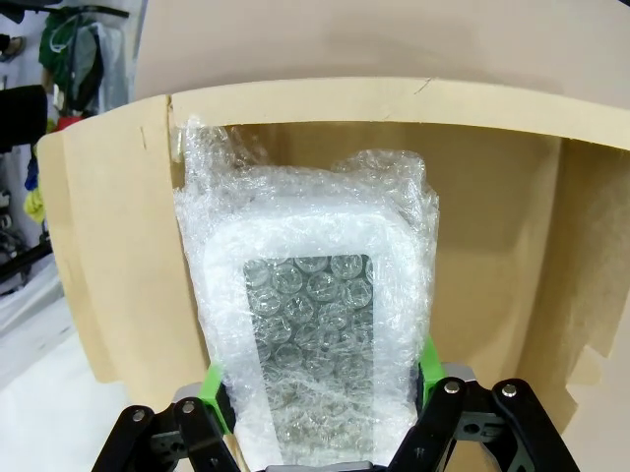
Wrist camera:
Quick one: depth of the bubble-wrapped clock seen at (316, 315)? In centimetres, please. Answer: From where the picture was taken, the bubble-wrapped clock seen at (316, 315) is about 10.8 cm away.
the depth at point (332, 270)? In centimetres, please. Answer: Measured from the camera, point (332, 270) is 10.4 cm away.
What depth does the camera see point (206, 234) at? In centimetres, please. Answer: Point (206, 234) has a depth from the camera of 10.2 cm.
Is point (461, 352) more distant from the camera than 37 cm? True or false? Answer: False
